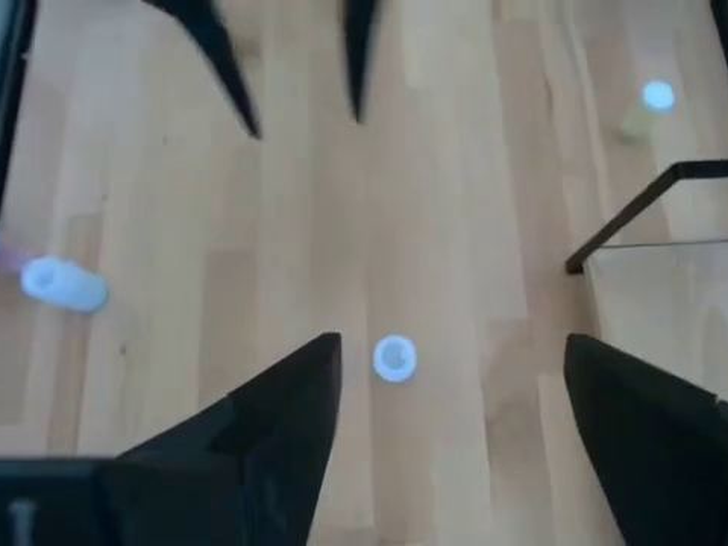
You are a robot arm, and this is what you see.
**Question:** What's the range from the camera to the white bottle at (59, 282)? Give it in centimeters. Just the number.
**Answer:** 37.2

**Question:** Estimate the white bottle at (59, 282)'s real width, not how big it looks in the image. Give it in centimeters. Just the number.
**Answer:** 3.6

